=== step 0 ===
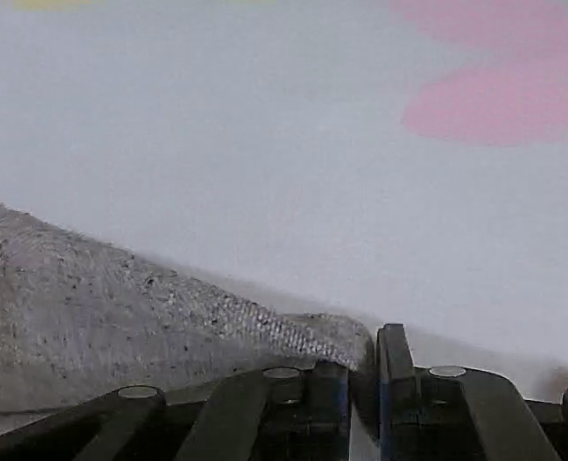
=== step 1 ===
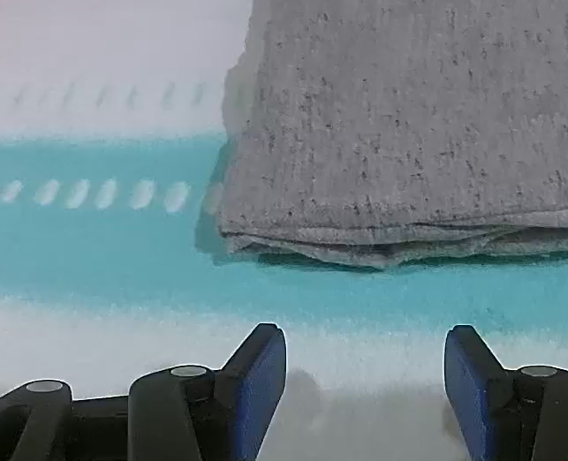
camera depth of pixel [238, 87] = 0.350 m
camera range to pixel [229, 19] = 0.397 m
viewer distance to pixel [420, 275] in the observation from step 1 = 0.258 m
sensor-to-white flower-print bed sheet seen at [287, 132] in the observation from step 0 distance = 0.395 m
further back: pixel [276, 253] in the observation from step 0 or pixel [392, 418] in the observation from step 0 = pixel [276, 253] in the observation from step 0
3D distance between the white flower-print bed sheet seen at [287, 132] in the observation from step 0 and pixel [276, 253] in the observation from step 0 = 0.086 m
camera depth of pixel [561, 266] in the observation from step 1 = 0.252 m
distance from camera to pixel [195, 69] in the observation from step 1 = 0.364 m
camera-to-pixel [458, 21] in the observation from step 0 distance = 0.479 m
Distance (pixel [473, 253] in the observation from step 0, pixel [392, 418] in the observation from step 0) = 0.265 m
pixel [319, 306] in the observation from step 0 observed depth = 0.332 m
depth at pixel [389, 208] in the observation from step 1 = 0.255 m
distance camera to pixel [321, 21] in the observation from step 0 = 0.459 m
